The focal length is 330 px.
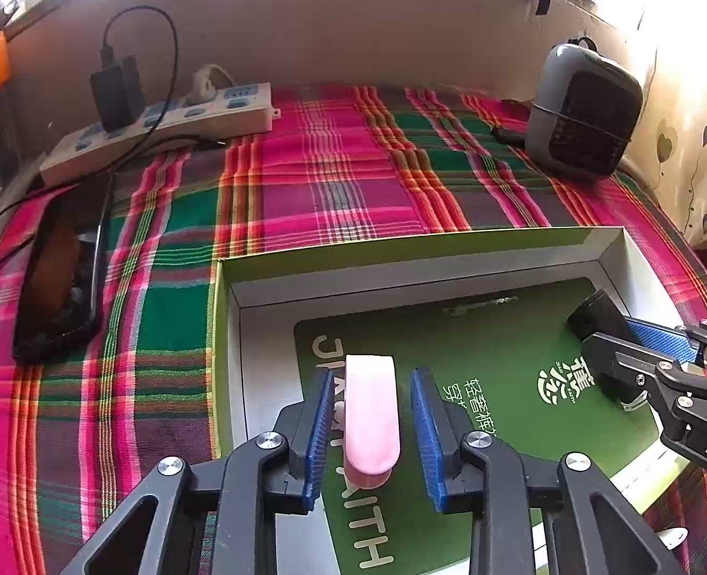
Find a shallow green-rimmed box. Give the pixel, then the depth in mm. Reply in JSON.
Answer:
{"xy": [414, 248], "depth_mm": 143}

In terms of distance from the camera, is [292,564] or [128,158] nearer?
[292,564]

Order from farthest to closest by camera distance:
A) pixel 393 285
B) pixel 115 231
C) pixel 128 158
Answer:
pixel 128 158 > pixel 115 231 > pixel 393 285

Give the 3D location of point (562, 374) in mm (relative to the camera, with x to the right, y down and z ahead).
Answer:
(105, 44, 139)

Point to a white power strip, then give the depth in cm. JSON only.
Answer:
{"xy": [167, 128], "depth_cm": 23.1}

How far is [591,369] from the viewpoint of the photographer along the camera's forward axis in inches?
5.53

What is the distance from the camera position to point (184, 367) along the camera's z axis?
13.2 cm

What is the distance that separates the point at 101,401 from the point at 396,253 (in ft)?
0.517

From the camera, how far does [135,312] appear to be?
0.144 m

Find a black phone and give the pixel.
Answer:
(62,276)

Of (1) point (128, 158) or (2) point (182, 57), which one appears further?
(2) point (182, 57)

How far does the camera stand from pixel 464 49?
32.1cm

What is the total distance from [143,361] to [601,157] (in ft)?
1.287

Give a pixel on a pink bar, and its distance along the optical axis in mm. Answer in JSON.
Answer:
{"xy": [372, 413], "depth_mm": 103}

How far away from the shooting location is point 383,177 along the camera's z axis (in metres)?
0.226

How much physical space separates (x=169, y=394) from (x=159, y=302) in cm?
5.1

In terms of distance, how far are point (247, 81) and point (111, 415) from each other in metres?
0.357

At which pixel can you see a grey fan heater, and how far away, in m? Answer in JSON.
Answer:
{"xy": [583, 112], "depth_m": 0.211}

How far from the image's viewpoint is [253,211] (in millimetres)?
195

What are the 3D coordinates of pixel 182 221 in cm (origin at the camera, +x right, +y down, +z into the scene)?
(-10.8, -4.2, 18.6)

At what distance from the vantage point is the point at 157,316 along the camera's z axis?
0.145m

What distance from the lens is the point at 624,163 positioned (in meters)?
0.316
